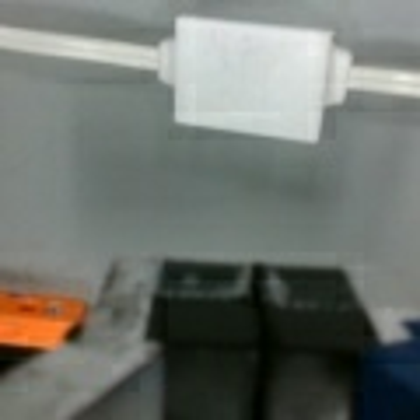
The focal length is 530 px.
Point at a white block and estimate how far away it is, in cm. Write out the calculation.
Pixel: (243, 78)
Edge pixels: (178, 70), (327, 88)
Span in the image = √((327 − 178)² + (88 − 70)²) = 150 px
Actual span ≈ 4.2 cm
Distance = focal length × actual span ÷ span in the image = 530 × 4.2 ÷ 150 = 14.8 cm
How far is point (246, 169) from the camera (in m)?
0.189
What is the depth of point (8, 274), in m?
0.215
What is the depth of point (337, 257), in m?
0.201
